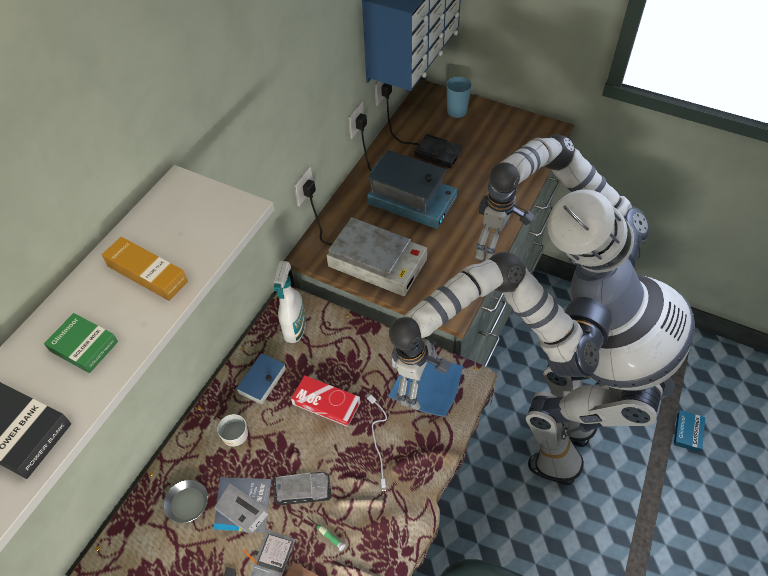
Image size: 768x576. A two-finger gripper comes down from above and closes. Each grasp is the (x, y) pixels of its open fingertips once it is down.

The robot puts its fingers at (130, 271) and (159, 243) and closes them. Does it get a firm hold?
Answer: No

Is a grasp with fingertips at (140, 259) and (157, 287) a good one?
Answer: No

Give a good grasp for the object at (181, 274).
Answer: [[131, 290], [164, 257]]

